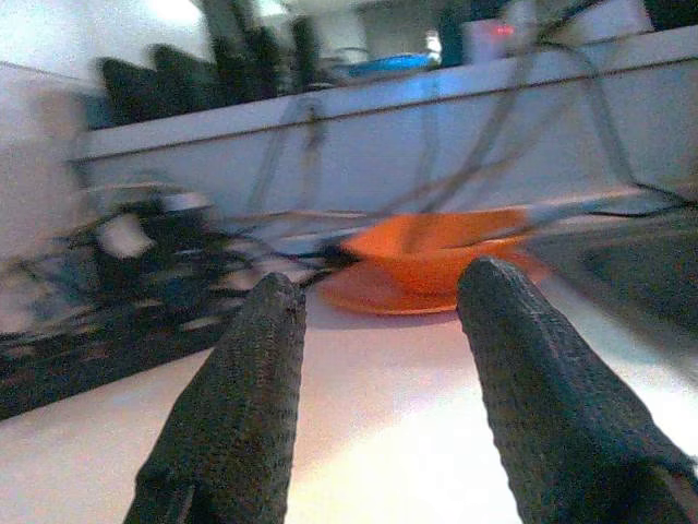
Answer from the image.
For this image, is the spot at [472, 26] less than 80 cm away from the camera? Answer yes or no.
Yes

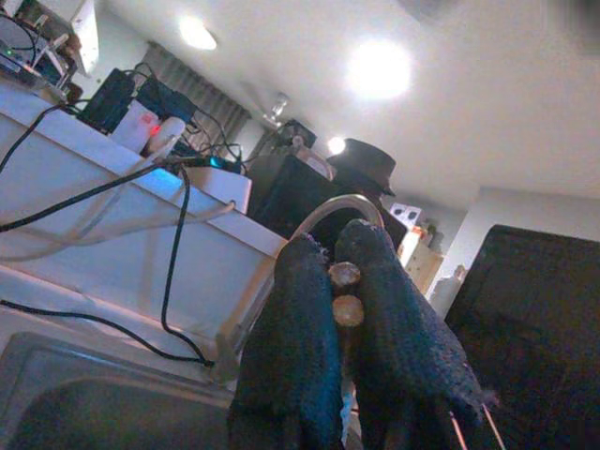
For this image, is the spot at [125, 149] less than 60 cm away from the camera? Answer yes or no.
Yes

